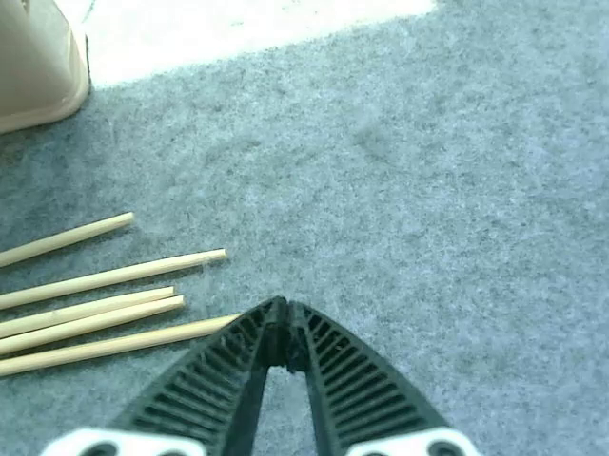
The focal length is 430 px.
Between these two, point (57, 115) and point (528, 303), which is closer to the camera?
point (528, 303)

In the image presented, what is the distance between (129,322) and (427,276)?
118 mm

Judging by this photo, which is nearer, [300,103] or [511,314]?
[511,314]

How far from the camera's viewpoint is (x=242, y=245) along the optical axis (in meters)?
0.180

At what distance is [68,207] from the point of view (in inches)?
7.51

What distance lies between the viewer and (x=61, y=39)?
0.207 metres

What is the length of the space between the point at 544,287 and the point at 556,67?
116 mm

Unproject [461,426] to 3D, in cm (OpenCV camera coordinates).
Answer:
(5.0, 6.8, 14.8)

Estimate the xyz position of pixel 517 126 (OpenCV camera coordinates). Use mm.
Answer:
(93, -47, 199)

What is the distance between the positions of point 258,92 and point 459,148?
10.0 cm

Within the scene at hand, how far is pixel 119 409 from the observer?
0.155 meters

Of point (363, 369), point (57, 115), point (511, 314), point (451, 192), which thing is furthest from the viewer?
point (57, 115)

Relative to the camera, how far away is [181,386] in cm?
9.1

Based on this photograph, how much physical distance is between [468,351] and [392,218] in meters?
0.060

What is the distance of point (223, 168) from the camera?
19.6cm

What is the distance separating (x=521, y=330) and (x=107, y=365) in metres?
0.156

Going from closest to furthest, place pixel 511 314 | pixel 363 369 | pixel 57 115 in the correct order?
pixel 363 369 → pixel 511 314 → pixel 57 115

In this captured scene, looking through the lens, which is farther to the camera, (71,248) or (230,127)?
(230,127)

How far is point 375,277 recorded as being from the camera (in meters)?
0.171

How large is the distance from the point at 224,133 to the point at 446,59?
0.118m

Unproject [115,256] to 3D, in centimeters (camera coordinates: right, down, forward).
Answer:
(-8.4, 1.2, 18.0)

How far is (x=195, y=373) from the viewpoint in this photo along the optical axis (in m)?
0.094

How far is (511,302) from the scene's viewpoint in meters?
0.165
